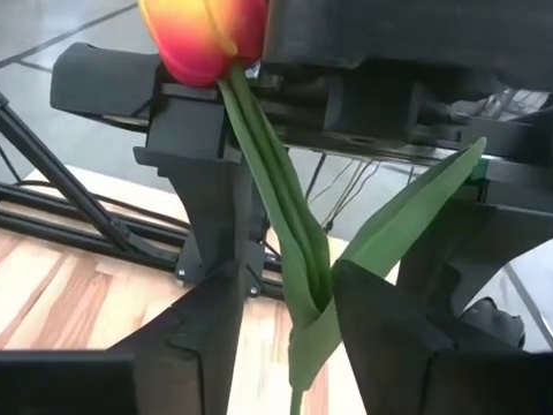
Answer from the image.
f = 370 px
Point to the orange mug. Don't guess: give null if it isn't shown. null
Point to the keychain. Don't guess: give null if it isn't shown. null
